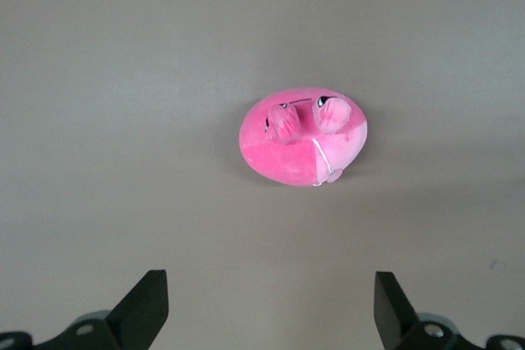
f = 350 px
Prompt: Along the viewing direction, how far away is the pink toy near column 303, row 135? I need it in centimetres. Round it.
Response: 46 cm

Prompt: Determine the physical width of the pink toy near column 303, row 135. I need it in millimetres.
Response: 184 mm

